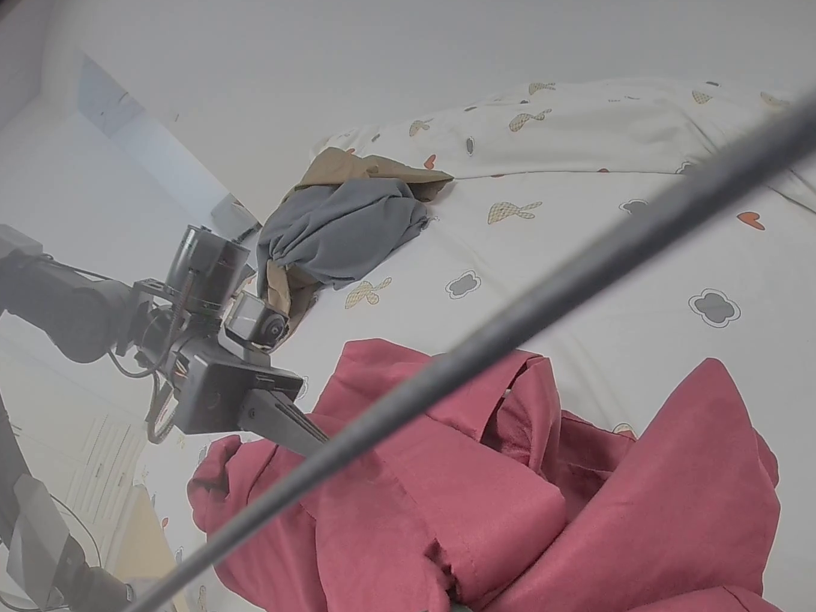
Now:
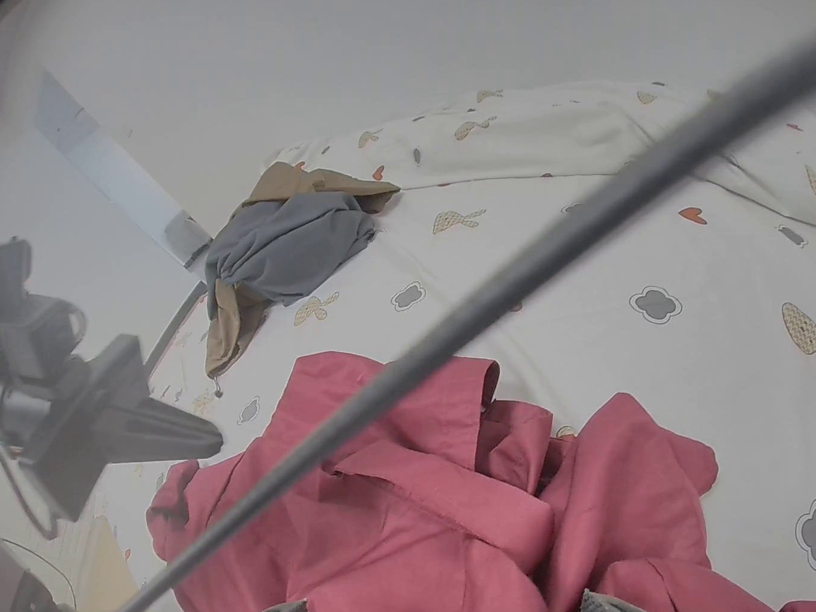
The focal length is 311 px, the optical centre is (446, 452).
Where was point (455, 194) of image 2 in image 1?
[510, 185]
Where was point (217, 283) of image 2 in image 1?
[269, 264]
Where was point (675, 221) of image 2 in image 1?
[734, 225]
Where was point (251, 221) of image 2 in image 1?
[303, 204]
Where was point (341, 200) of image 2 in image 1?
[395, 187]
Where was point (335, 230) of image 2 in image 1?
[388, 216]
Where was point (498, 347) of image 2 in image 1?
[561, 343]
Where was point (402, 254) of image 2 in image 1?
[457, 243]
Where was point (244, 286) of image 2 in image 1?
[295, 268]
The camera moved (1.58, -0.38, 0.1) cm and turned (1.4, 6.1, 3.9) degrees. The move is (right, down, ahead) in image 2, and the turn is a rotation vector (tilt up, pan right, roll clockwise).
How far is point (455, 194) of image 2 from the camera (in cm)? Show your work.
Match in image 1: (510, 185)
Lens distortion: too large to triangulate
Estimated depth ≈ 44.2 cm
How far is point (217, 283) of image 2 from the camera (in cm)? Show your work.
Match in image 1: (269, 264)
Lens distortion: too large to triangulate
Estimated depth ≈ 42.8 cm
